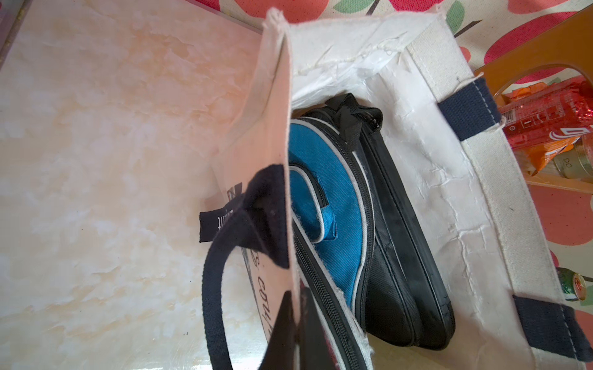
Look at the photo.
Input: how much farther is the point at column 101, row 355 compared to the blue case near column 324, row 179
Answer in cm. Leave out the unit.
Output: 7
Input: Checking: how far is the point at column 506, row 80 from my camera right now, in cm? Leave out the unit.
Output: 28
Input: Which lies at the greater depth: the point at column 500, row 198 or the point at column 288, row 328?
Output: point at column 500, row 198
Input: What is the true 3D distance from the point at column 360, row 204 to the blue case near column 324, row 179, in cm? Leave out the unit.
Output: 3
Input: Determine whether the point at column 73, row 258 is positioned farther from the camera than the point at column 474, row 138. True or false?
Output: True.
